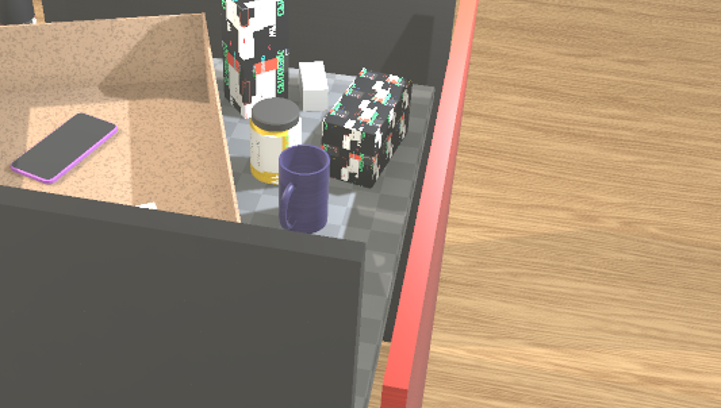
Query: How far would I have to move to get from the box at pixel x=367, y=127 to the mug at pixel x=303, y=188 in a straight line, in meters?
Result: About 0.14 metres
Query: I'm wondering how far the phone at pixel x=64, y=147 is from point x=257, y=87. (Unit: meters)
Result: About 0.30 metres
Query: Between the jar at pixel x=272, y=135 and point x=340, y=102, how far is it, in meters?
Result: About 0.12 metres
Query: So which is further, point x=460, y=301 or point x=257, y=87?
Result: Point x=460, y=301
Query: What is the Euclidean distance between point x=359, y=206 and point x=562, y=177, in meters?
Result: About 1.51 metres
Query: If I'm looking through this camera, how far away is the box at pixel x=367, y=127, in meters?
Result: About 1.31 metres
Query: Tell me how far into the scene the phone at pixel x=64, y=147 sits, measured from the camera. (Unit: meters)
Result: About 1.38 metres
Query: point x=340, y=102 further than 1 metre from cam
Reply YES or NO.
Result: YES
